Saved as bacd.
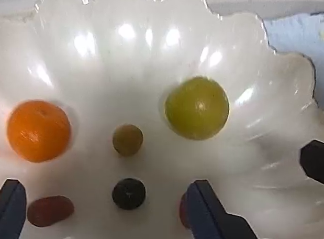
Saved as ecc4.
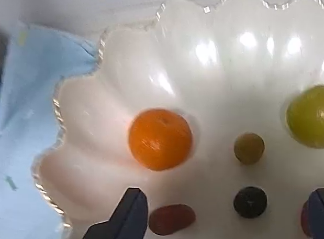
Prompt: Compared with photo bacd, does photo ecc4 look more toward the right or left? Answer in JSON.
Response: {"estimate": "left"}

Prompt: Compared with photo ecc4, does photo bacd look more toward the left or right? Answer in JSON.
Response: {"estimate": "right"}

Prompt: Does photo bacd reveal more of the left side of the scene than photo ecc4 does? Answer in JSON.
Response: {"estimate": "no"}

